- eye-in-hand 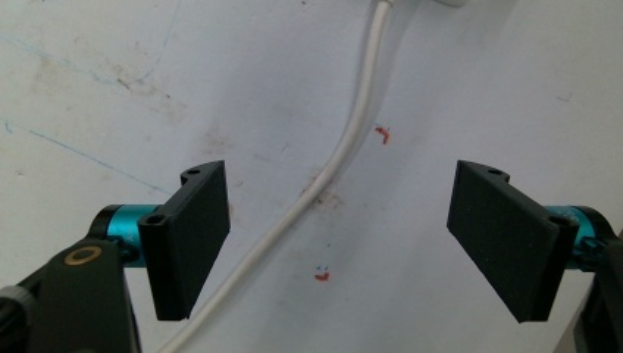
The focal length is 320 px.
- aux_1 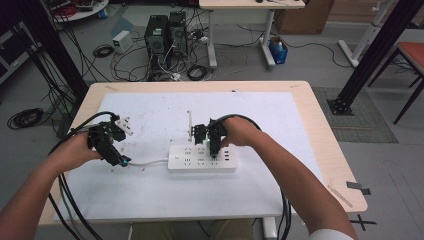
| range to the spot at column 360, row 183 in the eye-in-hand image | 19.6 cm |
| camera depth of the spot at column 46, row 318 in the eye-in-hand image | 5.0 cm |
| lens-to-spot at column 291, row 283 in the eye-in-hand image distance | 20.7 cm |
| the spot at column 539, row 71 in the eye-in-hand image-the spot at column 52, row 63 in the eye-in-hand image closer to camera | The spot at column 539, row 71 in the eye-in-hand image |
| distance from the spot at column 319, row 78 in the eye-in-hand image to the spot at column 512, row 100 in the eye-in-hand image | 11.2 cm |
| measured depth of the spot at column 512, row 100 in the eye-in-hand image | 18.2 cm |
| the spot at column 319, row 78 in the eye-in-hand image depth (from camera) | 19.4 cm |
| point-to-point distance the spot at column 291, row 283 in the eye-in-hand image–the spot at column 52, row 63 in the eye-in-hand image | 22.0 cm |
